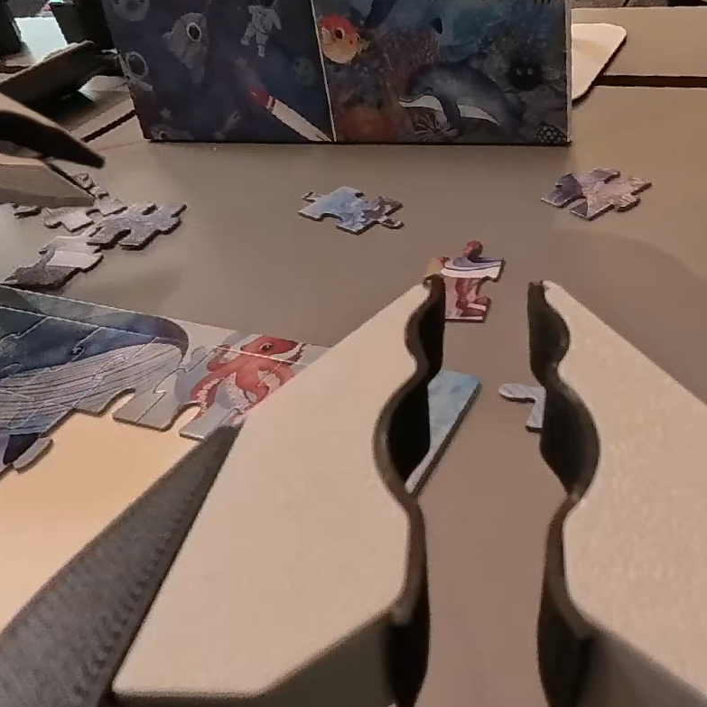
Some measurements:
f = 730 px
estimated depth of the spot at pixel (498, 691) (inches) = 7.0
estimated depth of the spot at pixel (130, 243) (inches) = 16.5
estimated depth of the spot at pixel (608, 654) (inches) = 2.6
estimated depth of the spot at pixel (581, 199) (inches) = 14.0
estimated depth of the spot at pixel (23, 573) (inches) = 10.0
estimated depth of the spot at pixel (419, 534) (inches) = 3.1
